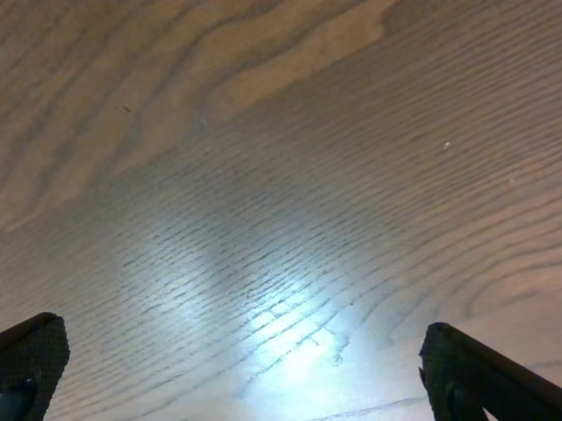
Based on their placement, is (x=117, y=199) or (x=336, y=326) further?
(x=336, y=326)

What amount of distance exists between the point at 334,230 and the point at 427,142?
0.070 meters

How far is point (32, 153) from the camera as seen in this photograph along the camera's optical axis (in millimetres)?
205

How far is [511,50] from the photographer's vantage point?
0.654 ft

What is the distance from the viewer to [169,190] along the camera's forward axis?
21.6 cm

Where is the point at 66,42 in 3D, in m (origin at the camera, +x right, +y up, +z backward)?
(-0.113, 0.088, -0.187)

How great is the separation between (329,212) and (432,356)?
133 millimetres

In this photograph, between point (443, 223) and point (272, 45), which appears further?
point (443, 223)

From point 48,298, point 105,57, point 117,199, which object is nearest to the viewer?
point 105,57

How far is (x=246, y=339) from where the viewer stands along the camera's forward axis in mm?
252

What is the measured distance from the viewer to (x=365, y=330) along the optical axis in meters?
0.252

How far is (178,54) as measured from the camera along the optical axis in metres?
0.192

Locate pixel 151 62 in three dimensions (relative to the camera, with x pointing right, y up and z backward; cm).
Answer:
(-6.8, 7.8, -19.3)

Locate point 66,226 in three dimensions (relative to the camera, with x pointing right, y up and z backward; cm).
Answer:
(-13.2, -1.0, -22.1)

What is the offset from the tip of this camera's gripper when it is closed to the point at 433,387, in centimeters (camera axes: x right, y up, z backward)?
(4.7, -0.8, -0.1)

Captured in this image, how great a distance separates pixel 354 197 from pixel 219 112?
89mm

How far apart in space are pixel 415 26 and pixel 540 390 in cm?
17.6

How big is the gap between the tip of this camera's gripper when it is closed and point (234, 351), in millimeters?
173

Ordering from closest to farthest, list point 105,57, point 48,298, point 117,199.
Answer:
point 105,57 < point 117,199 < point 48,298

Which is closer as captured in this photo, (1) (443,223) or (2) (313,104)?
(2) (313,104)

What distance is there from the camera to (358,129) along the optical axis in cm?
20.9

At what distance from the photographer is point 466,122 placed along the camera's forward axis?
210 mm

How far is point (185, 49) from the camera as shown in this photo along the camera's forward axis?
0.629 ft

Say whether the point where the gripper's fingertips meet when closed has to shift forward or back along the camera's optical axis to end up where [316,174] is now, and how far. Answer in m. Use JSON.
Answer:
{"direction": "forward", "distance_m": 0.122}

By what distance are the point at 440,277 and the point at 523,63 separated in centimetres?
12.3

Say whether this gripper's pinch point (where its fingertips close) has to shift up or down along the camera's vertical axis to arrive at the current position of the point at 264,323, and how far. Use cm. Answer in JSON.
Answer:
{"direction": "down", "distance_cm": 3.9}

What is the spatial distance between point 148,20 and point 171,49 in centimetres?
1.8
